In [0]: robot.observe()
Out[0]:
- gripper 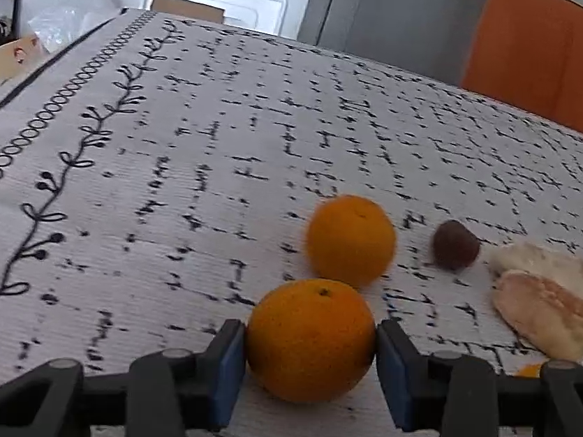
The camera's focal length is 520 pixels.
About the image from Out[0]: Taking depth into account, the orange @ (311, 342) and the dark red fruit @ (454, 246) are 13.7 centimetres apart.
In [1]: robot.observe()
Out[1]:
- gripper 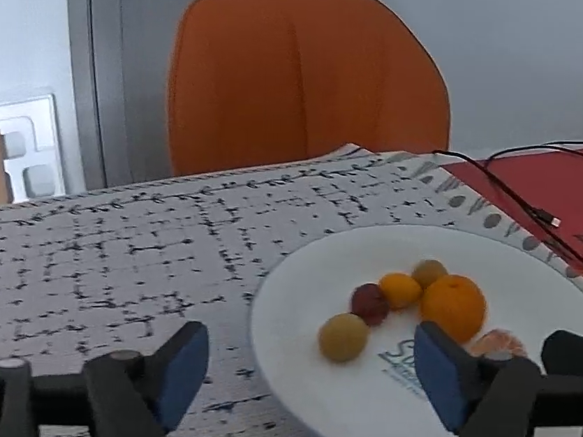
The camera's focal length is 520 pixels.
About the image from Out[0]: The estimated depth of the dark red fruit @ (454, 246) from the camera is 25.0 centimetres.
